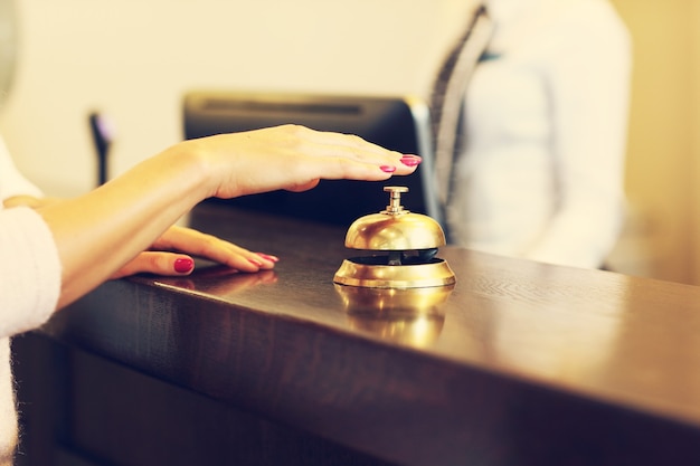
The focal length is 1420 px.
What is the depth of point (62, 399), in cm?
136.1
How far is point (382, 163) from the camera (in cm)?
109.6
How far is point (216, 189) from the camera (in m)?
1.051
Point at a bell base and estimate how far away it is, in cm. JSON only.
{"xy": [394, 274], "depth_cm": 104.1}
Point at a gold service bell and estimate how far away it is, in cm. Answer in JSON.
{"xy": [395, 249], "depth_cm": 103.7}
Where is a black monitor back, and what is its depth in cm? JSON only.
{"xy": [336, 117], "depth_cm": 149.6}
